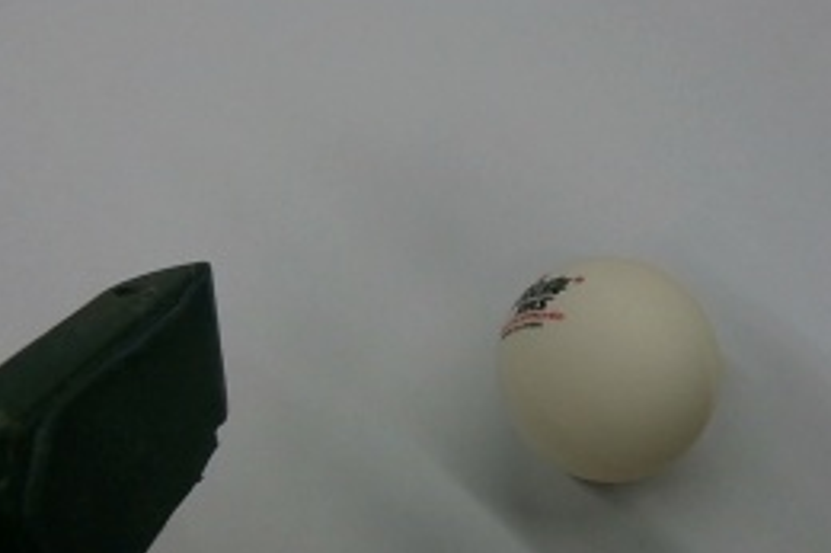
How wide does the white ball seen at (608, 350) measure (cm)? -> 3.7 cm.
